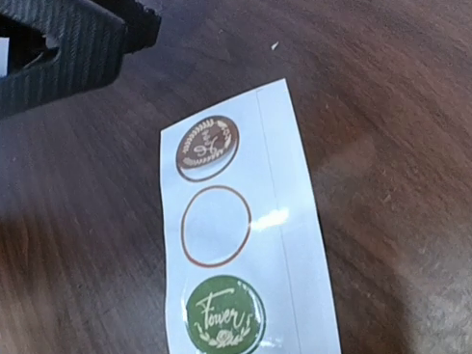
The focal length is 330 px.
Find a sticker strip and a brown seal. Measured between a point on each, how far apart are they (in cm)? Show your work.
Sticker strip: pixel (241, 238), depth ≈ 12.4 cm
Brown seal: pixel (208, 149), depth ≈ 14.0 cm
Difference in the image plane ≈ 4.1 cm
Depth difference = 14.0 − 12.4 = 1.6 cm
Total distance = √(difference in the image plane² + depth difference²) = √(4.1² + 1.6²) = 4.4 cm
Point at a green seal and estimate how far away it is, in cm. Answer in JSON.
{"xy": [224, 318], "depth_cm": 12.0}
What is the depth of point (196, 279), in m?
0.129
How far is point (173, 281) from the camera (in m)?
0.134
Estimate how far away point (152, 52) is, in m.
0.179
